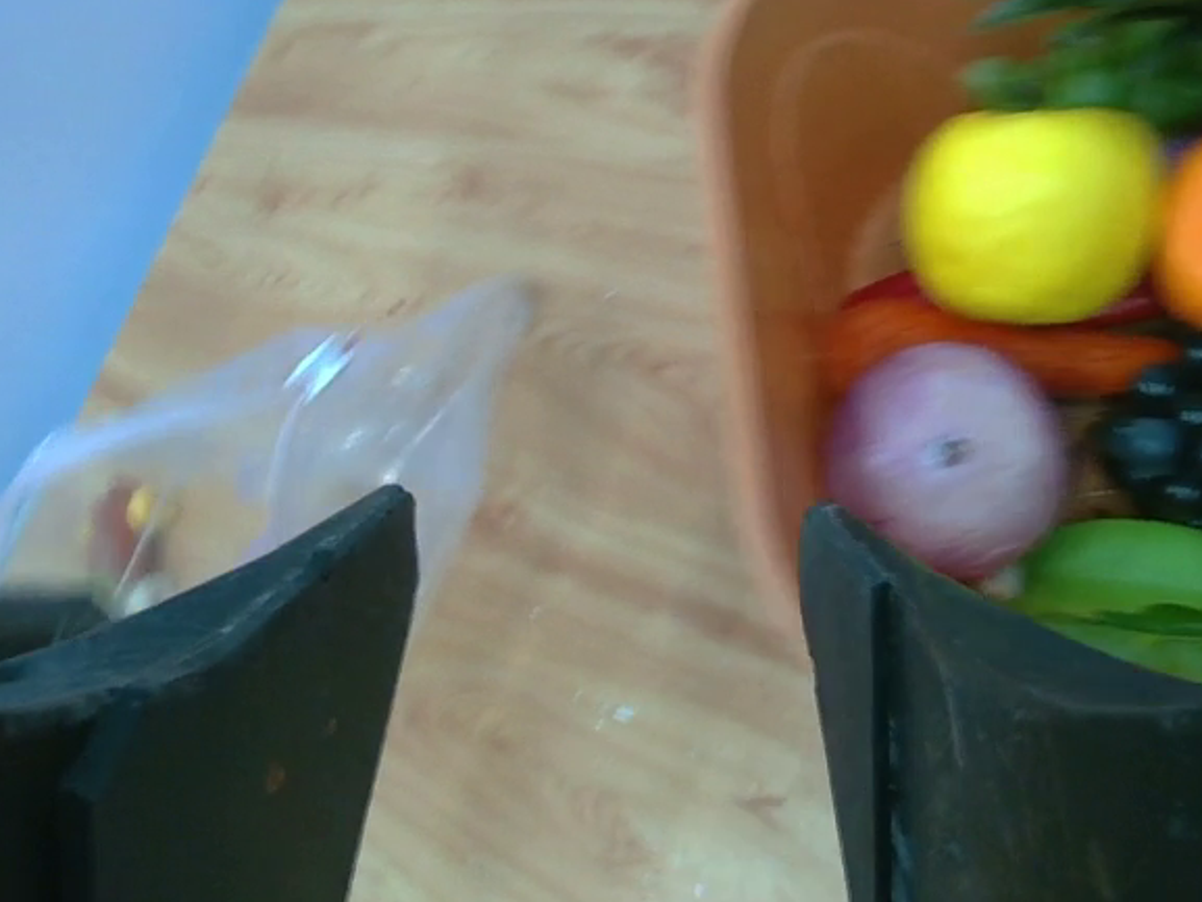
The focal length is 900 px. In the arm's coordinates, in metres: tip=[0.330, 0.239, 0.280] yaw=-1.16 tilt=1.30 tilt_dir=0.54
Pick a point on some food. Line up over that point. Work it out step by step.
Food: at (1028, 211)
Where the gripper would land: (900, 665)
Error right in the picture ≈ 0.076 m
Error up in the picture ≈ 0.115 m
Picture right, in the arm's axes = (cos(yaw), sin(yaw)) = (cos(-1.16), sin(-1.16)) = (0.399, -0.917)
Picture up, in the arm's axes = (-sin(yaw), cos(yaw)) = (0.917, 0.399)
Move = error right * picture right + error up * picture up = 0.076 * (0.399, -0.917) + 0.115 * (0.917, 0.399) = (0.136, -0.024) m
New position = tip + move = (0.330, 0.239) + (0.136, -0.024) = (0.466, 0.215) m
Distance to move = sqrt(0.136^2 + (-0.024)^2) = 0.138 m
Lined up to begin with (within 0.02 m)? 0.138 >= 0.02, so no
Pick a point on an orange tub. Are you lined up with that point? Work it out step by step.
Orange tub: at (771, 261)
Where the gripper would land: (900, 665)
Error right in the picture ≈ -0.002 m
Error up in the picture ≈ 0.115 m
Picture right, in the arm's axes = (cos(yaw), sin(yaw)) = (cos(-1.16), sin(-1.16)) = (0.399, -0.917)
Picture up, in the arm's axes = (-sin(yaw), cos(yaw)) = (0.917, 0.399)
Move = error right * picture right + error up * picture up = -0.002 * (0.399, -0.917) + 0.115 * (0.917, 0.399) = (0.105, 0.048) m
New position = tip + move = (0.330, 0.239) + (0.105, 0.048) = (0.435, 0.287) m
Distance to move = sqrt(0.105^2 + 0.048^2) = 0.115 m
Lined up (within 0.02 m)? 0.115 >= 0.02, so no
